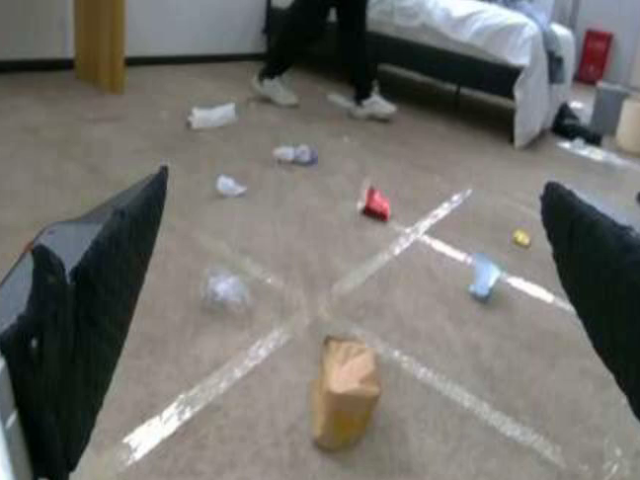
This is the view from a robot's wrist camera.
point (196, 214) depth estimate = 5 feet
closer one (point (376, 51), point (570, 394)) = Point (570, 394)
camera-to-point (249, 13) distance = 11 feet
